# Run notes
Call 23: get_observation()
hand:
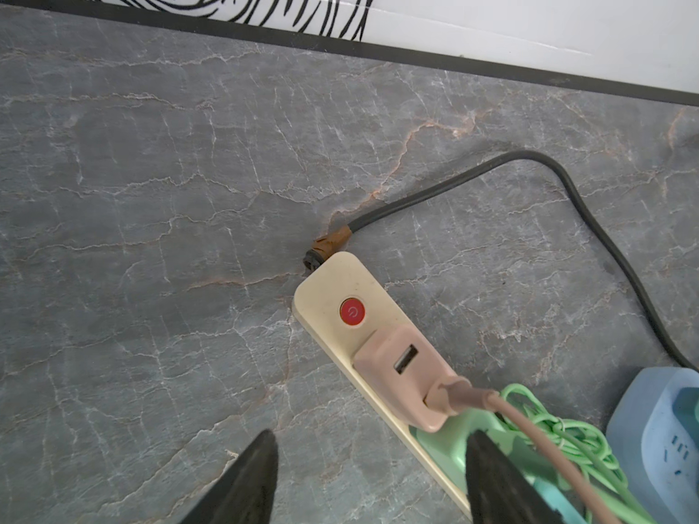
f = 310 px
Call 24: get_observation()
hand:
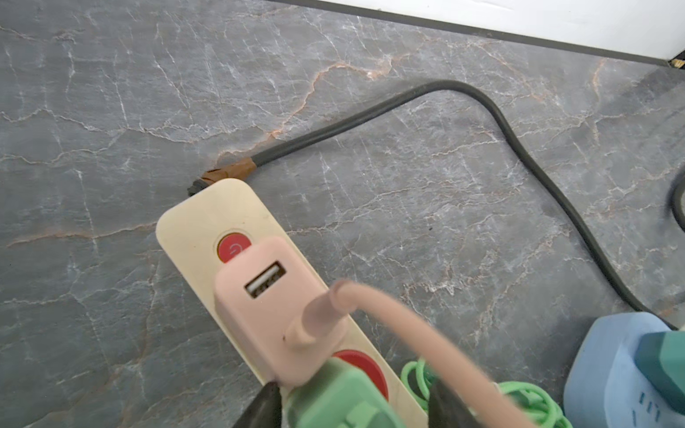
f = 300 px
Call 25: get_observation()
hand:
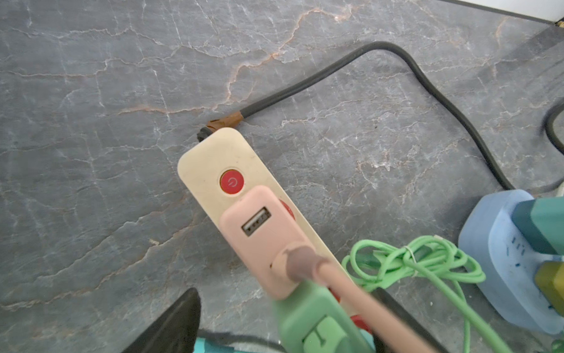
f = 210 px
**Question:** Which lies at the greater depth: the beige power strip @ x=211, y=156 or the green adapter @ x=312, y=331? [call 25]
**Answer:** The beige power strip

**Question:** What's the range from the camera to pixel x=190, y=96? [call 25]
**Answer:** 17.1 cm

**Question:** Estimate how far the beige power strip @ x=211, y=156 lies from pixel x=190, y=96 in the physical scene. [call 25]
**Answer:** 6.9 cm

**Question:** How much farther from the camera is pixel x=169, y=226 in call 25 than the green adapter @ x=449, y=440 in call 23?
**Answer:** 2.4 cm

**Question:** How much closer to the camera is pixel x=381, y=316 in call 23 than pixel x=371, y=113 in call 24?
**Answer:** 4.6 cm

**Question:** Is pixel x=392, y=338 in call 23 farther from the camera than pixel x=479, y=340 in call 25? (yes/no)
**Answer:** No

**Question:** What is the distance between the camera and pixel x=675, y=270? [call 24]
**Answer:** 25.6 cm

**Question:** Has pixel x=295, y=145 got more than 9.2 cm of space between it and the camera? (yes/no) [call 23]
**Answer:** Yes

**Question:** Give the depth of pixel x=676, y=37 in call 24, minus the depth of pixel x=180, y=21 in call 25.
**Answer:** 22.4 cm

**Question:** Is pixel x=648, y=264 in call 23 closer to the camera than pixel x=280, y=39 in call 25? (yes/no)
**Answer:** No

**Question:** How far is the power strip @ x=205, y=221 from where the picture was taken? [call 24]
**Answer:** 14.2 cm

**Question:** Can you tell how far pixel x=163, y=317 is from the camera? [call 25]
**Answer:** 7.5 cm

